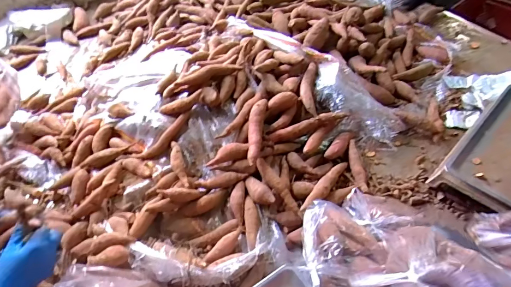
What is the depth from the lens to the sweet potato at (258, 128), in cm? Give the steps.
Edge pixels: (259, 100), (250, 166)
Physical size across the view: about 15.2 cm
Apparent size = sqrt((259 - 250)^2 + (166 - 100)^2) = 67 px
Focal length: about 350 px
Depth = focal length * physical size / apparent size = 350 * 15.2 / 67 = 79.4 cm
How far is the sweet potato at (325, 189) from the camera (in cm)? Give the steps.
Edge pixels: (347, 162), (300, 210)
Physical size across the view: about 14.7 cm
Apparent size = sqrt((347 - 300)^2 + (210 - 162)^2) = 67 px
Depth = focal length * physical size / apparent size = 350 * 14.7 / 67 = 76.8 cm
